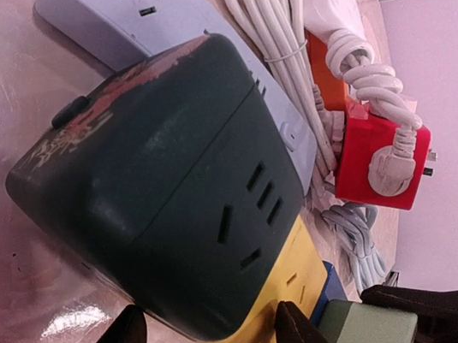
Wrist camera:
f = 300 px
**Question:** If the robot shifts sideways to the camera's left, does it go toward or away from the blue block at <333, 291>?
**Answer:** Away from

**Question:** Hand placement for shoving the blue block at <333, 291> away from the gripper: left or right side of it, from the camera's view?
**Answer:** Left

